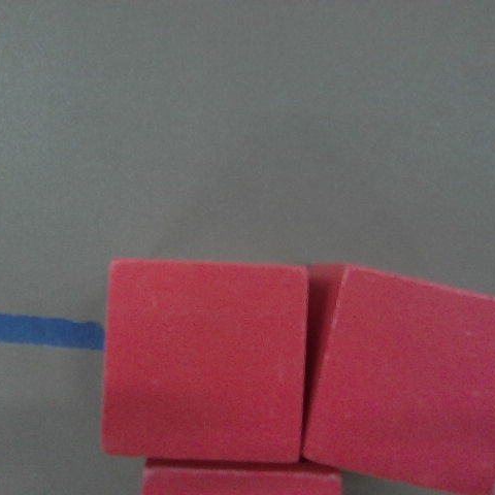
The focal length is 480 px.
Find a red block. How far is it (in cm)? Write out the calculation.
Position in the image: (166, 476)
Opposite edges: (143, 477), (340, 477)
Span in the image = 340 - 143 = 197 px
Actual span ≈ 5.1 cm
Depth = focal length · actual span / span in the image = 480 · 5.1 / 197 = 12.4 cm
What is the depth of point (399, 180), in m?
0.173
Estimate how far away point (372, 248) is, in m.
0.173
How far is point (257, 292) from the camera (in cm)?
12.3
